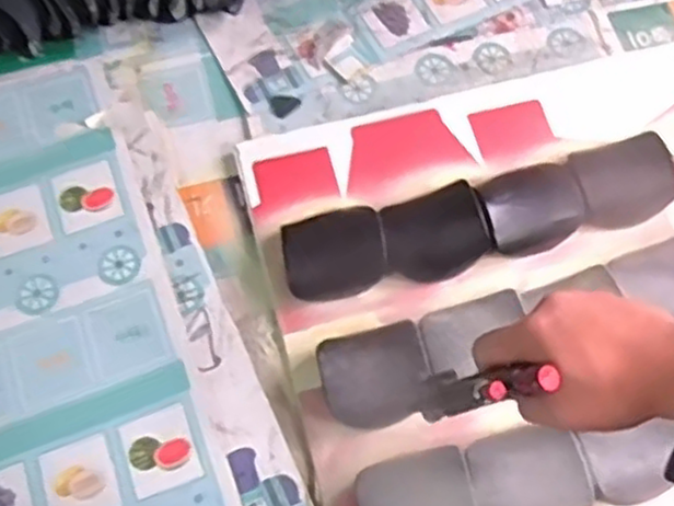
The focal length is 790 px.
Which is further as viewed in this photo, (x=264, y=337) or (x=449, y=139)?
(x=449, y=139)

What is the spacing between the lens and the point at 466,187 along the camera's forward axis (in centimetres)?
75.0

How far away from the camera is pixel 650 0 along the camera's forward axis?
0.904 metres

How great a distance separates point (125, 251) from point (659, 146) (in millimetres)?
525

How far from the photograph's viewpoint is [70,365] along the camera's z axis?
720 millimetres

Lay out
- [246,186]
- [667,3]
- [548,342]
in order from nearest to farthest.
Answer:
[548,342] → [246,186] → [667,3]

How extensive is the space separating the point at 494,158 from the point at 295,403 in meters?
0.318

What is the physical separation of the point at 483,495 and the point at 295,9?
566mm

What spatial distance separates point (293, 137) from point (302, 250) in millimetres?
149

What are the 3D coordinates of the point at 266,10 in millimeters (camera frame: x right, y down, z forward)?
(-81, -277, 905)

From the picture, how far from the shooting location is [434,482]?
647 mm

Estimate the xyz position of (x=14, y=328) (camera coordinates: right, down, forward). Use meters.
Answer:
(-0.301, 0.070, 0.738)

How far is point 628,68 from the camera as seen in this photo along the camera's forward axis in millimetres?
853

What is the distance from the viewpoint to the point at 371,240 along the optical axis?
735mm

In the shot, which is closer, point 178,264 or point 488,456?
point 488,456

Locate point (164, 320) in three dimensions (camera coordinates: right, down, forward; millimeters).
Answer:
(-159, 62, 731)

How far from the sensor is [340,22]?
89.0 centimetres

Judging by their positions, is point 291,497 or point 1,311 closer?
point 291,497

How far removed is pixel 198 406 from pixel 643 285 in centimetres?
40.9

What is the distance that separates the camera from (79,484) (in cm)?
67.5

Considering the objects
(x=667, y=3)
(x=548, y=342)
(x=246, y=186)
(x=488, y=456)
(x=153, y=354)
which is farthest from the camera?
(x=667, y=3)

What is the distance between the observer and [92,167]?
2.623 ft

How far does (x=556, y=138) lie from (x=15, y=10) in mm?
572
